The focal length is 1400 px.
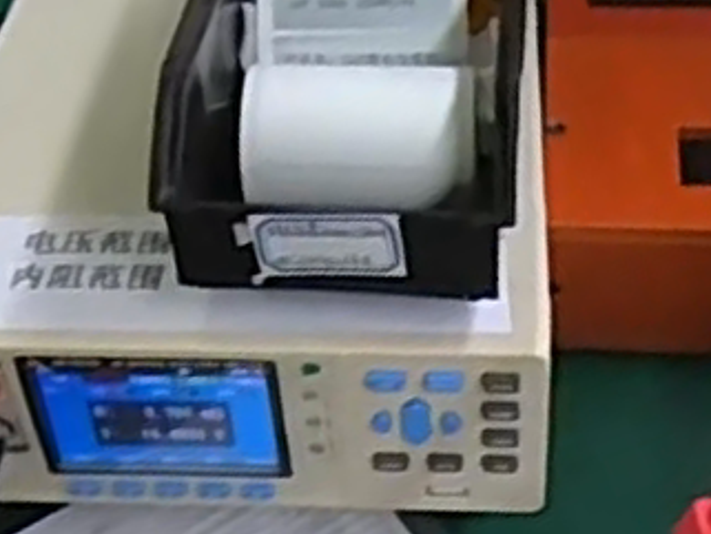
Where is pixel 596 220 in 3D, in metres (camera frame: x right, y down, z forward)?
(0.087, -0.017, 0.505)

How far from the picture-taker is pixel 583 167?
0.52 metres

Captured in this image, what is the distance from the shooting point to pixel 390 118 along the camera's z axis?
0.43 meters

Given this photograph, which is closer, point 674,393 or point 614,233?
point 614,233

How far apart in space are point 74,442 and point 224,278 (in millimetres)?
92

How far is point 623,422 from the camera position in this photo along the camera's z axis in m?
0.56

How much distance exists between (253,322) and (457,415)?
0.229 feet

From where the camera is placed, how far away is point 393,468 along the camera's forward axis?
45.6cm

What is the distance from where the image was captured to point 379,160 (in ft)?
1.40

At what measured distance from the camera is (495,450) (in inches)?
17.67

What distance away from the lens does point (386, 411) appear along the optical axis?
439 mm

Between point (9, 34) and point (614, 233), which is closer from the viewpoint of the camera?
point (614, 233)

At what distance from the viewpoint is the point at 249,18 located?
0.47 meters

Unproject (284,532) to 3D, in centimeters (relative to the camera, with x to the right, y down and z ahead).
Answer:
(-2.6, 9.8, 52.8)

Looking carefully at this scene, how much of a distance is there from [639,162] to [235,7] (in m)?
0.16

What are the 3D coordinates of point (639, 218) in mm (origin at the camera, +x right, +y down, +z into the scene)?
(102, -18, 503)

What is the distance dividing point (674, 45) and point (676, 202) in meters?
0.08

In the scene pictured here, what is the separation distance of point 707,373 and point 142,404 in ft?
0.78

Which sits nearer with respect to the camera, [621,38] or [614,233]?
[614,233]

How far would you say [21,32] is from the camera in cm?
56.0

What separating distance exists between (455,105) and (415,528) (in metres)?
0.18
